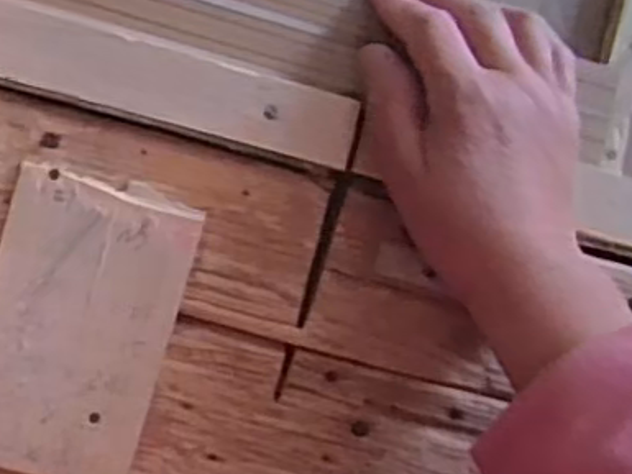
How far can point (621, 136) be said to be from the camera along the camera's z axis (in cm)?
46.2

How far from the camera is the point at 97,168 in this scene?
1.302ft

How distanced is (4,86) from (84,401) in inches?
5.52

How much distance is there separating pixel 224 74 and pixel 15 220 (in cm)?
10.8

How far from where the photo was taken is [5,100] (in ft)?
1.264

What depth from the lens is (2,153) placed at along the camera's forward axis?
0.388 metres

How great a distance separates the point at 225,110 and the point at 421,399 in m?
0.158

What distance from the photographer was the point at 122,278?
40.2 cm

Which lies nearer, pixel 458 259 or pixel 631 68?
pixel 458 259

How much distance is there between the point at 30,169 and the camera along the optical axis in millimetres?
389

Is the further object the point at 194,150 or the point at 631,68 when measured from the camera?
the point at 631,68

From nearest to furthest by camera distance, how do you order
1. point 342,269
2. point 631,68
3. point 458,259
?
point 458,259 → point 342,269 → point 631,68

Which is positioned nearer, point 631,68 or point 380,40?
point 380,40

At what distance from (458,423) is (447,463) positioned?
0.062ft

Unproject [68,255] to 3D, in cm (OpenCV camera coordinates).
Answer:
(-10.6, 0.8, 39.6)

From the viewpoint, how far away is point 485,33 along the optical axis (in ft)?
1.270

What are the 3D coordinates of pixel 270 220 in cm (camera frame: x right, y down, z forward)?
(-2.0, -0.7, 41.0)

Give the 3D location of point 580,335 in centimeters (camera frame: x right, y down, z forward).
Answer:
(9.3, 3.4, 34.7)

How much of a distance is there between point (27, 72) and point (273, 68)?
4.13 inches

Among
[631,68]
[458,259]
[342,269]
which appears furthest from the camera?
[631,68]

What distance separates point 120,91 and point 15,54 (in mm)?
46

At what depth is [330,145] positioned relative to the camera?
40.7 cm

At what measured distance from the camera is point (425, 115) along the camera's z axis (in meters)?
0.384
